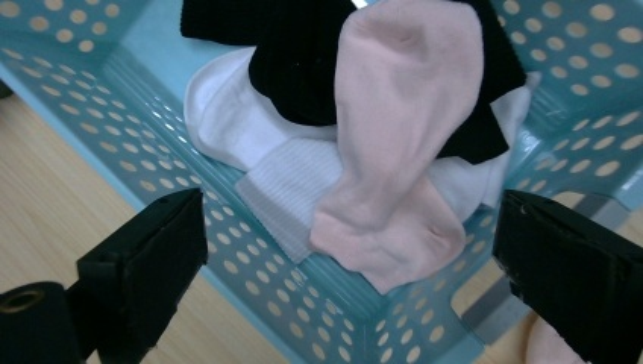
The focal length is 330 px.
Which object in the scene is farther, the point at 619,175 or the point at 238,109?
the point at 238,109

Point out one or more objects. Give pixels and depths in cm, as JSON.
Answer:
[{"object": "white sock", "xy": [261, 152], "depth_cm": 22.6}, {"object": "black sock", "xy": [304, 52], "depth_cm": 19.9}, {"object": "pink sock", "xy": [395, 144], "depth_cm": 17.1}]

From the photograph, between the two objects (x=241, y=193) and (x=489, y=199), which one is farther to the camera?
(x=241, y=193)

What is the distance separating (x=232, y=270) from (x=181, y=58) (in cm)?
16.1

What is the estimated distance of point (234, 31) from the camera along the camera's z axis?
0.222m

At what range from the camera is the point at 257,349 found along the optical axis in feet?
0.787

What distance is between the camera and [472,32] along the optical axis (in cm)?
15.2

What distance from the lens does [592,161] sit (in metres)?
0.155

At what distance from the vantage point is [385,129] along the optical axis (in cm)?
17.1

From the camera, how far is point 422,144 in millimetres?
167

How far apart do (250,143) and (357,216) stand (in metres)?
0.090

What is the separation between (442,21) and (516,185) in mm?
106

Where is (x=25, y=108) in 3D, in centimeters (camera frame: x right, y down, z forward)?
(-23.1, -5.7, 25.6)

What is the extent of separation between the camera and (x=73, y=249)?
0.256 metres

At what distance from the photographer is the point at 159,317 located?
2.73 inches

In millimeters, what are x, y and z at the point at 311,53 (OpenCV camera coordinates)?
(-6, -79, 203)

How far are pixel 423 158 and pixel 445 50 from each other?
52 millimetres

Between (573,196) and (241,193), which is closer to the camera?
(573,196)
